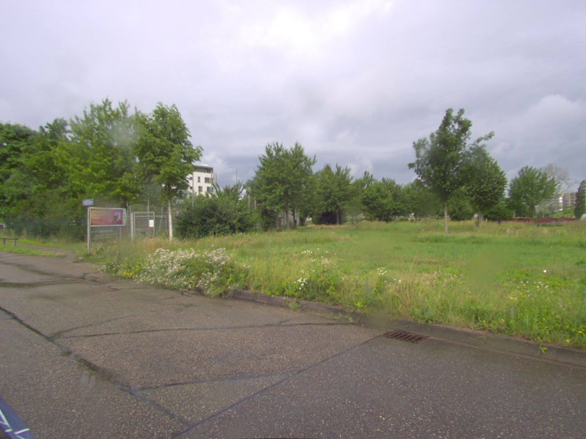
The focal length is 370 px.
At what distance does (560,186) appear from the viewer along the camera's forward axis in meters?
45.6

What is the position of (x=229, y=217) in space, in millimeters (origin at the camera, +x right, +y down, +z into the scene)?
(-3502, -109, 20004)

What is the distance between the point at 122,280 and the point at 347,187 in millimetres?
44302

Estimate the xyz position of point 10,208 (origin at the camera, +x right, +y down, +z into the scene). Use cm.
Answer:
(-3261, -121, 4112)

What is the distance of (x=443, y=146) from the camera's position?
26.7 meters

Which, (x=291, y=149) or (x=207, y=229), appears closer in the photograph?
(x=207, y=229)

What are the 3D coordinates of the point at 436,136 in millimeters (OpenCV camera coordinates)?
(11063, -6219, 28539)

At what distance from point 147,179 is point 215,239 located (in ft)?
14.4

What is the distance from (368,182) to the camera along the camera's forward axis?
69573 mm

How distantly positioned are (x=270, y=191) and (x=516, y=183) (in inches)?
1277

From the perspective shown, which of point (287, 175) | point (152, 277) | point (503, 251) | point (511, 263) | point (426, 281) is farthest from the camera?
point (287, 175)

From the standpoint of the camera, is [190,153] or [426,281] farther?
[190,153]

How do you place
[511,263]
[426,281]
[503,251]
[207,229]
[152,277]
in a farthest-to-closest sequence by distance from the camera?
1. [207,229]
2. [503,251]
3. [511,263]
4. [152,277]
5. [426,281]

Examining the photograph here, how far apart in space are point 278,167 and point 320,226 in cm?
1749

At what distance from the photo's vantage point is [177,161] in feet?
53.3

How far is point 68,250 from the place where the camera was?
19.9 meters

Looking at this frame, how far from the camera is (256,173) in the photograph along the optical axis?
44.4m

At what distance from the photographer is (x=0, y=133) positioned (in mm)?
44738

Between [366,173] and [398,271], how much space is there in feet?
206

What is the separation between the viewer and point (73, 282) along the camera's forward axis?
362 inches

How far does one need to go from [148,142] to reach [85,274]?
7370mm

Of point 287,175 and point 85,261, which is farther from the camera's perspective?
point 287,175

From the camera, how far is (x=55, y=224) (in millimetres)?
25110
